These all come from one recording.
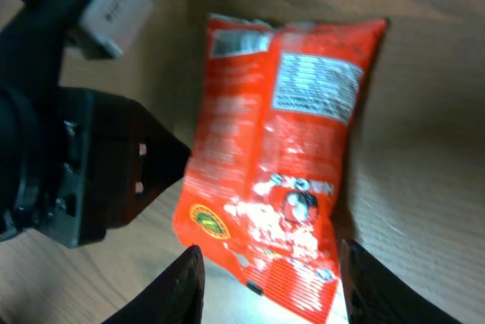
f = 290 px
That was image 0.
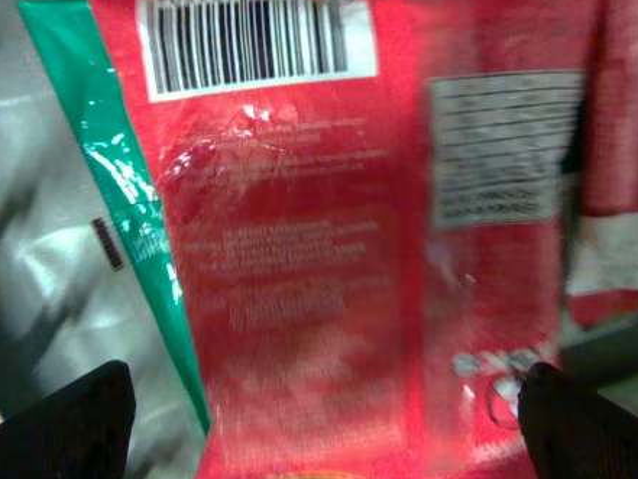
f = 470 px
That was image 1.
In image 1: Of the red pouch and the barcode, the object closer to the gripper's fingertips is the barcode.
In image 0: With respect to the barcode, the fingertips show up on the right side of the frame.
